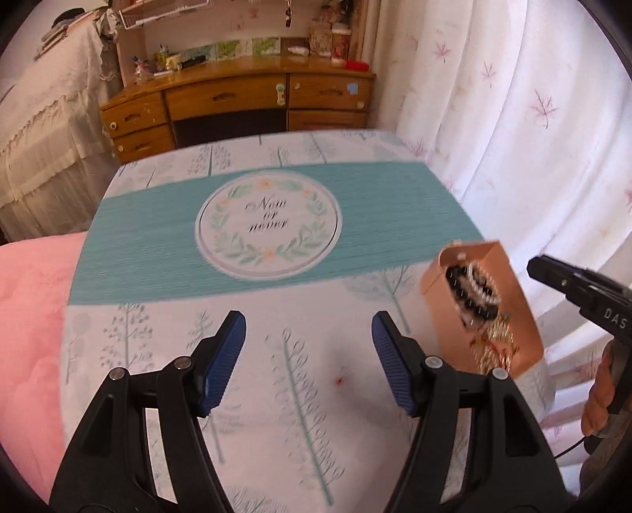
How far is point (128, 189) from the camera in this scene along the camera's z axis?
1.185 feet

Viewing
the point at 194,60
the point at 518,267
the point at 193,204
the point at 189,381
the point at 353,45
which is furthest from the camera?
the point at 194,60

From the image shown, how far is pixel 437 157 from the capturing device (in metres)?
0.554

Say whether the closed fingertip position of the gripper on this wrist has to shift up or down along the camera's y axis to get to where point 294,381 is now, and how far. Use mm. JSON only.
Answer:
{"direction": "down", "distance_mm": 90}

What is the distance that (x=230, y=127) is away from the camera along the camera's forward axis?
88.0 centimetres

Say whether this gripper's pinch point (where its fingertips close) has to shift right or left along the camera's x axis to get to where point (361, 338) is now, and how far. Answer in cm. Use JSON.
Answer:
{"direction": "right", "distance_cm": 5.3}

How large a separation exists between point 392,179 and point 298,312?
291 mm

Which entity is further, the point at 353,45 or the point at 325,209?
the point at 353,45

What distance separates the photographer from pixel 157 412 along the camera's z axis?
0.539 ft

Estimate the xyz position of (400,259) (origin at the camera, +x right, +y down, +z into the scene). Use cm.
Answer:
(11.6, 1.4, 29.5)

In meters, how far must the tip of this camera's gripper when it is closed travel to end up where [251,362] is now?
0.123

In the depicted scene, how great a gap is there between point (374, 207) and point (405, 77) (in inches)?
22.85

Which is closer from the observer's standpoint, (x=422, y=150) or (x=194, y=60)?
(x=422, y=150)

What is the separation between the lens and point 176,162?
0.410m

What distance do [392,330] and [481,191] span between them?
1.565 feet

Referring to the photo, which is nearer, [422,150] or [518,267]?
[518,267]

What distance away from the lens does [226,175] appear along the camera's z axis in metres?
0.382

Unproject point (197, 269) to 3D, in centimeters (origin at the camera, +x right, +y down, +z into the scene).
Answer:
(-13.5, 2.5, 27.0)

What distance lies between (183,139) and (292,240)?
35.56 inches

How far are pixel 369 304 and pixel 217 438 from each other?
8.37 inches

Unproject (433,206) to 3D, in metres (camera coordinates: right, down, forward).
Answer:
(0.208, -0.071, 0.367)

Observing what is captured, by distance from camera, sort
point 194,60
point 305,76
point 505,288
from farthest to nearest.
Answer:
point 194,60, point 305,76, point 505,288

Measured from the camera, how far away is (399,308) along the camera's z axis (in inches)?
9.98

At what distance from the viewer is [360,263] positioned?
28.9 cm

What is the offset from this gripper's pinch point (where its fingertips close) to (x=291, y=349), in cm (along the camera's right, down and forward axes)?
(-1.8, 6.3, 9.2)

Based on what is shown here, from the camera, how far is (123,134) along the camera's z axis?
749 mm

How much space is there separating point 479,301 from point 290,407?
0.782ft
